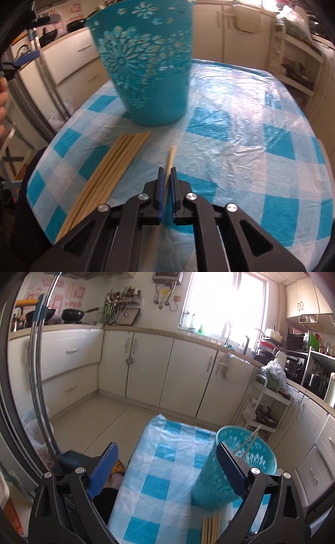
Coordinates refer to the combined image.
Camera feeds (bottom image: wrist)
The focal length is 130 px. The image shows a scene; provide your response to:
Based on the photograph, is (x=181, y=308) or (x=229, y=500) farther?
(x=181, y=308)

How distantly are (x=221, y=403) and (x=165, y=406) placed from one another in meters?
0.54

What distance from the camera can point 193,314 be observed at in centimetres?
125.1

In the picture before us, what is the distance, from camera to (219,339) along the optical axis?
1321mm

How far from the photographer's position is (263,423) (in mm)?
821

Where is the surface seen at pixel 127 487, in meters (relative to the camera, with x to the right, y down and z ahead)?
(-0.082, 0.166, 0.223)

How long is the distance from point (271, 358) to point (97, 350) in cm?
180.7

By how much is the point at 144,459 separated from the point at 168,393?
2.988ft

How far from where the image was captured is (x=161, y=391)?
1.17m

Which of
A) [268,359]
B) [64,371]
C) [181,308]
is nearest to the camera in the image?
[64,371]

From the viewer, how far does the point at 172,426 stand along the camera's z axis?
43.8cm

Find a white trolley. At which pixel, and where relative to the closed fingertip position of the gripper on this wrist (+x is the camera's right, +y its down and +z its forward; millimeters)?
[263, 406], offset (873, -52, 785)

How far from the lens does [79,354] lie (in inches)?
32.27

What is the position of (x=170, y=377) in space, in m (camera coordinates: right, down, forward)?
(0.032, -0.264, 1.099)

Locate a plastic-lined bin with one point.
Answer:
(37, 431)

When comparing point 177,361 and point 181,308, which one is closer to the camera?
point 177,361

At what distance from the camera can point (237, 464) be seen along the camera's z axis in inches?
2.97

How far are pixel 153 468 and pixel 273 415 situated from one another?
3.755ft

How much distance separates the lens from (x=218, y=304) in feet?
3.70
